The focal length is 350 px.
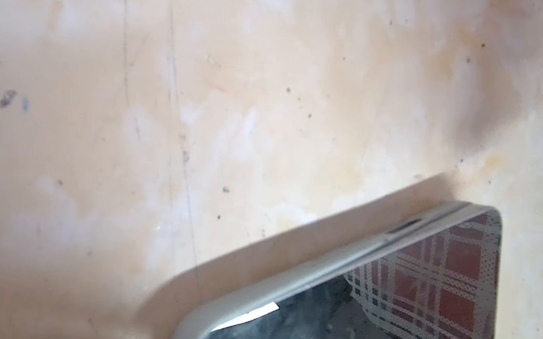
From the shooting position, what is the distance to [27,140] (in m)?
0.070

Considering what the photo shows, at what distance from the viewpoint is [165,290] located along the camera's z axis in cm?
9.0

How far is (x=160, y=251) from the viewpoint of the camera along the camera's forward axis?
0.292 feet

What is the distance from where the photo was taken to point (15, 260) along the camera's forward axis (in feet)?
0.221

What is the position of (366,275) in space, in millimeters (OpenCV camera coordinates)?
(31, 34, 124)

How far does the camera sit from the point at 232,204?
0.103m

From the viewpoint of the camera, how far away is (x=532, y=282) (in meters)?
0.232

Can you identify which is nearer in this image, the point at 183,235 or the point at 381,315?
the point at 183,235

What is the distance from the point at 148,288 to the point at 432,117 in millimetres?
133

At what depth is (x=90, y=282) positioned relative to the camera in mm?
77

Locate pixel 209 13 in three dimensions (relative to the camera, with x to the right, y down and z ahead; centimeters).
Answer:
(-1.8, -3.9, 9.9)

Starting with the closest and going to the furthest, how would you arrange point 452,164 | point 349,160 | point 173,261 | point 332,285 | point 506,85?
1. point 173,261
2. point 332,285
3. point 349,160
4. point 452,164
5. point 506,85

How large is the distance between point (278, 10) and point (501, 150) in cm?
14.6

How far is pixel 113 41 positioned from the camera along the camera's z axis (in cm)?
8.3

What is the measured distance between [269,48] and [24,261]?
8.7 cm

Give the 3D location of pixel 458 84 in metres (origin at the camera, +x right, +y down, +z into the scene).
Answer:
(0.077, -0.032, 0.176)

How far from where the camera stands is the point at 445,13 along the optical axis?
0.553 feet

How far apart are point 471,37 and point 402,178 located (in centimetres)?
7.2

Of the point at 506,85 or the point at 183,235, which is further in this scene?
the point at 506,85

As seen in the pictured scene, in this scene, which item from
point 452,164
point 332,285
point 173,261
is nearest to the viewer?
point 173,261

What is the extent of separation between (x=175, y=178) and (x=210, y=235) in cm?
1.9

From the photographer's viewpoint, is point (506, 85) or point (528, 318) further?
point (528, 318)
